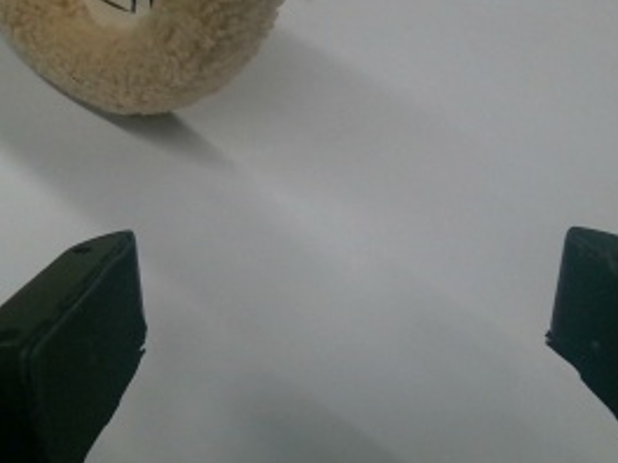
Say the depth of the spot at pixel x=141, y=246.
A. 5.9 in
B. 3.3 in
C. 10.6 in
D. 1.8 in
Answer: A
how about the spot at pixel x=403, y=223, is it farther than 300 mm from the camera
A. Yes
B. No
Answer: B
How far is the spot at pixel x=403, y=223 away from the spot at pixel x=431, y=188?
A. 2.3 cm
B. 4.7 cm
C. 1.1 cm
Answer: A
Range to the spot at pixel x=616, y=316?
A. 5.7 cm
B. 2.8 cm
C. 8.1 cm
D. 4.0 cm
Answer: C
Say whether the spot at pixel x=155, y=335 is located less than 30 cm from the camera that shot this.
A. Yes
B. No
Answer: A
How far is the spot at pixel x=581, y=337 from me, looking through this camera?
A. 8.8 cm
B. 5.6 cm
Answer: A
